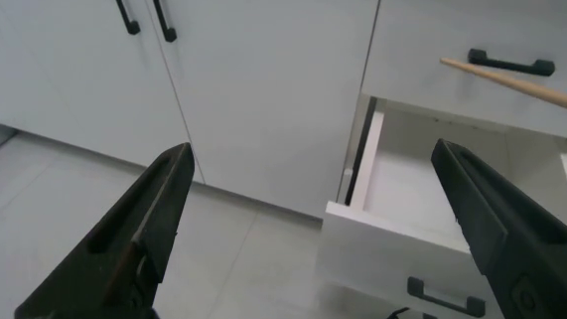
<question>How far is the surface at (86,95) away from the surface at (111,99) (m)? Tell me briefly.</question>
<answer>I get 0.078 meters.</answer>
<question>Of the surface at (86,95) and the surface at (112,185), is the latter farther from the camera? True or false?</question>
<answer>True</answer>
<question>how much further is the surface at (257,138) than the surface at (419,255) from the cam
Measure in m. Tell me briefly.</question>
<answer>by 0.328 meters</answer>
<question>Give me the direct distance from the surface at (7,272) to the surface at (419,255). Measure in m. Tell me briefly.</question>
<answer>They're about 1.093 meters apart.</answer>
<question>Find the depth of the surface at (111,99). Measure in m. Tell me briefly.</question>
<answer>0.816 meters, roughly.</answer>
<question>What's the extra depth of the surface at (82,198) beyond the surface at (7,272) (m)? Tell me briefly.</question>
<answer>The gap is 0.144 meters.</answer>
